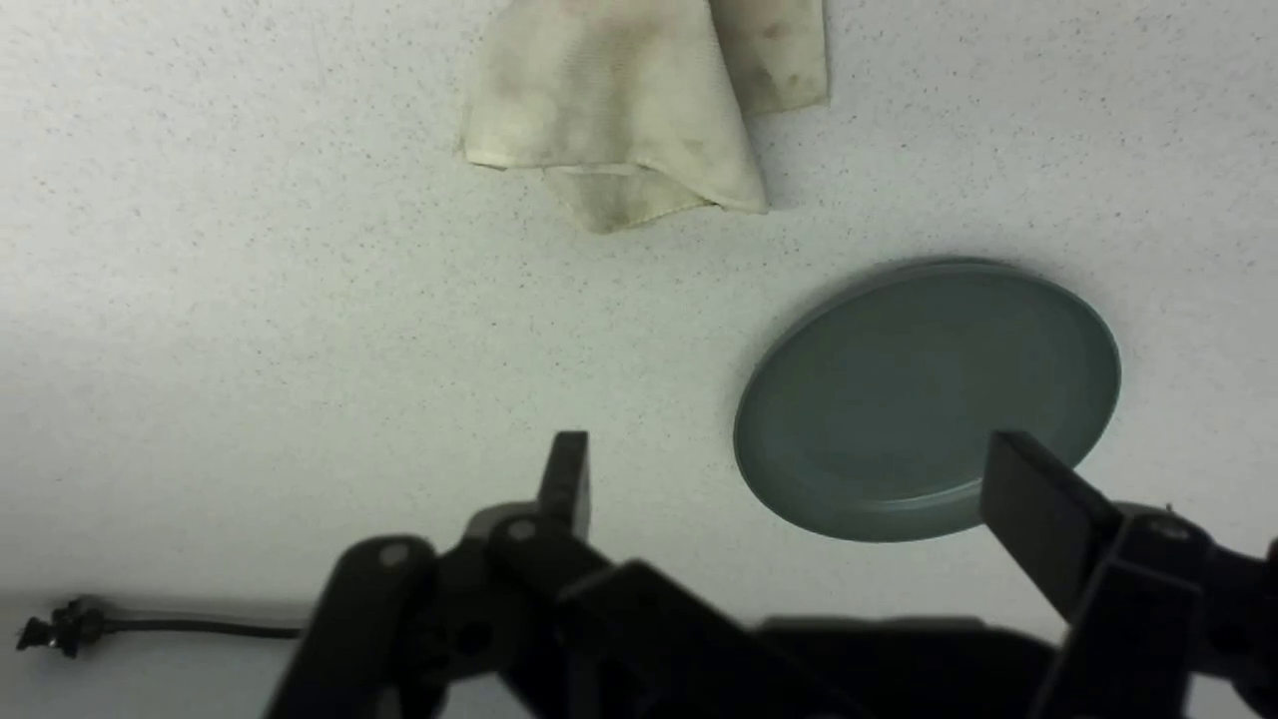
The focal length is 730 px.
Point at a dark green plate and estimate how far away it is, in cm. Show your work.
Position in the image: (956, 351)
Edges: (761, 500), (1082, 302)
Apparent size = sqrt((1082 - 761)**2 + (500 - 302)**2) = 377 px
Real size ~ 25.8 cm
Depth = focal length * real size / apparent size = 730 * 25.8 / 377 = 50.0 cm
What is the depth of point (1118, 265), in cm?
46.6
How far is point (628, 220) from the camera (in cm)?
43.1
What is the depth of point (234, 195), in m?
0.430
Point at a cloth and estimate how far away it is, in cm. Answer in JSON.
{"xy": [601, 106], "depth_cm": 33.8}
